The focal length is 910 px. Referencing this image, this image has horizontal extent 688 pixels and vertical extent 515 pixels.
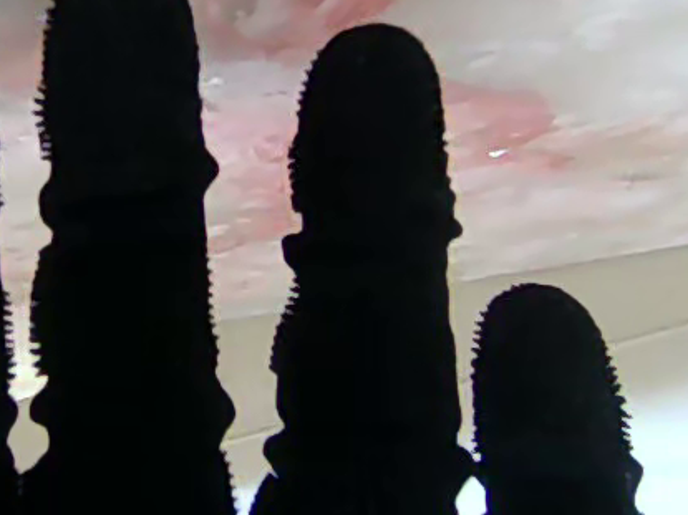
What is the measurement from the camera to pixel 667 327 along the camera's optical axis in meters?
0.420

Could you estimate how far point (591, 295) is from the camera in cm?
43.4

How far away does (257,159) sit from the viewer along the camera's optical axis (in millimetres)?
278

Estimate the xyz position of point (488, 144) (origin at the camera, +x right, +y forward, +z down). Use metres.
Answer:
(0.040, 0.290, -0.034)

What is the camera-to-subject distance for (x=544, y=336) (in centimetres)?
14.3

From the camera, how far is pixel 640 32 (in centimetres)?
23.0

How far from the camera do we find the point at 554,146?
0.300 m

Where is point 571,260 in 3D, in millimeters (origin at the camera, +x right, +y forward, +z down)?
(95, 447, 0)

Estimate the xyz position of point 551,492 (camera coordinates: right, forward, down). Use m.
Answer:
(0.025, 0.133, 0.030)

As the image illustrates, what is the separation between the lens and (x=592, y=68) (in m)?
0.245

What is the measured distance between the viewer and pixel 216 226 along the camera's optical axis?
0.337 m

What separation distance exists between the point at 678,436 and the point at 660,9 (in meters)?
0.235

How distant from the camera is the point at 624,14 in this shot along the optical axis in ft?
0.717
